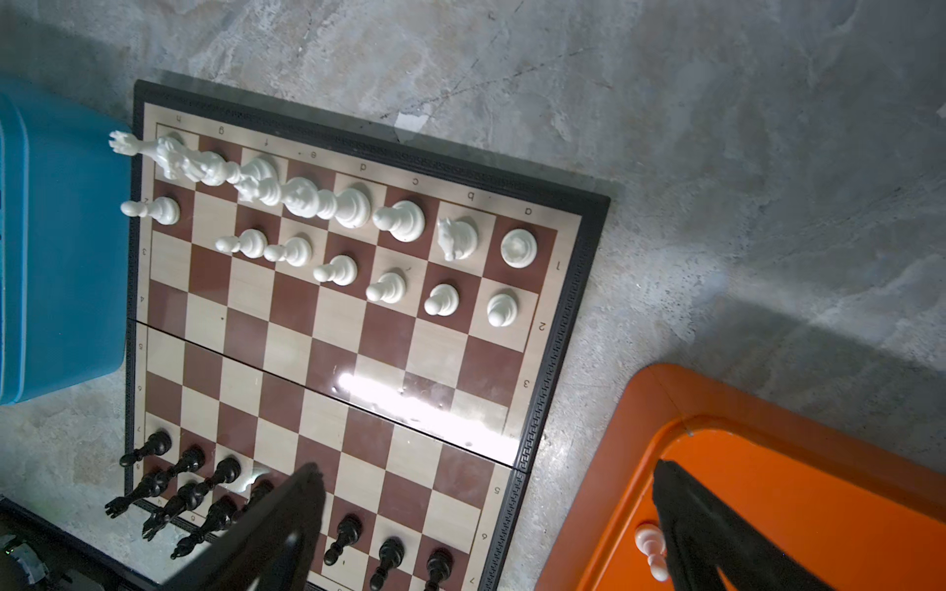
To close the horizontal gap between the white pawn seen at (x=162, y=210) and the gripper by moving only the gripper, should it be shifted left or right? left
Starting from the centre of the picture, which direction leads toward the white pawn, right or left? left
